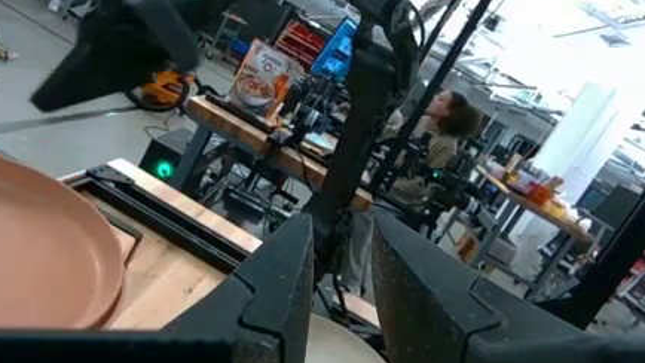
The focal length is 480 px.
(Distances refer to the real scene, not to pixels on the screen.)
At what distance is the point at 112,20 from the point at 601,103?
516.9cm

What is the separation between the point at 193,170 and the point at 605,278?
66.34 inches

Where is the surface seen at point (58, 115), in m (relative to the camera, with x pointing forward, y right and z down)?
(3.281, -1.859, -0.465)

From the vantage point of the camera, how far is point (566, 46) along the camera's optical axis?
4.84 metres

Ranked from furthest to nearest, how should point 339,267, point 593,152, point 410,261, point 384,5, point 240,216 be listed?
point 593,152
point 240,216
point 339,267
point 384,5
point 410,261

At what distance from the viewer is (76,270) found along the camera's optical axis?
306mm

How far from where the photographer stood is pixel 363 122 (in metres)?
0.64

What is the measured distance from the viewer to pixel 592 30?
473.3cm

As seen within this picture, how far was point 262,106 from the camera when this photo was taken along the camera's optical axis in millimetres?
2083

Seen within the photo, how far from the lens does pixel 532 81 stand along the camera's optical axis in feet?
16.24

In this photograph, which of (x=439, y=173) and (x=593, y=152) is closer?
(x=439, y=173)

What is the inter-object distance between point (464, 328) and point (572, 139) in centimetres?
519.9

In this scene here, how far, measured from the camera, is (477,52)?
5.13m

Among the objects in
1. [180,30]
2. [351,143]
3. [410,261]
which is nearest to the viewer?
[410,261]

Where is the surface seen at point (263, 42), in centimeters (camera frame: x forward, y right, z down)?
(206.0, -25.7, -60.7)

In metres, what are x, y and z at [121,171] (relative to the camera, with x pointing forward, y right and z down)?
(0.856, -0.365, -0.018)

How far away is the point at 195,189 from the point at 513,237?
11.132ft

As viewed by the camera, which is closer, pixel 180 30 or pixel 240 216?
pixel 180 30

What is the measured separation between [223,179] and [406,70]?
2.29 metres

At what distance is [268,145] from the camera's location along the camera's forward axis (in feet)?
5.93

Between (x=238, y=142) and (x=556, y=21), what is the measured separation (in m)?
4.31

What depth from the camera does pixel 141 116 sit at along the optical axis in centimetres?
412.9
